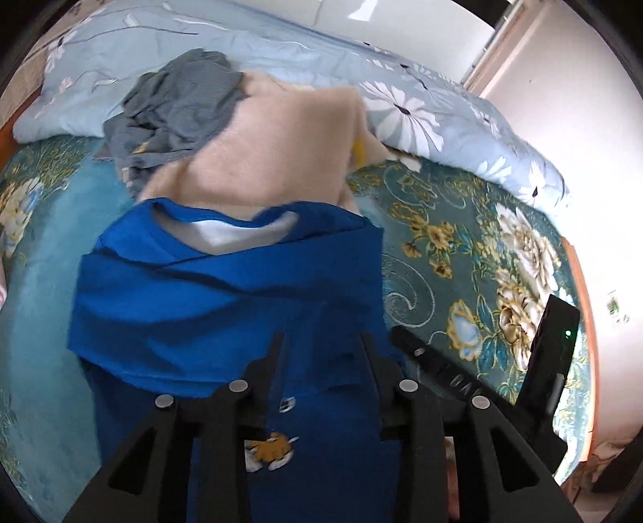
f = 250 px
| the surface at (491, 376) z distance from camera | 284 millimeters. |
| camera proximity the surface at (383, 138) vs the crumpled grey garment @ (177, 108) | The crumpled grey garment @ (177, 108). |
| the beige fleece garment @ (273, 152) depth (from camera) | 282 millimeters. |
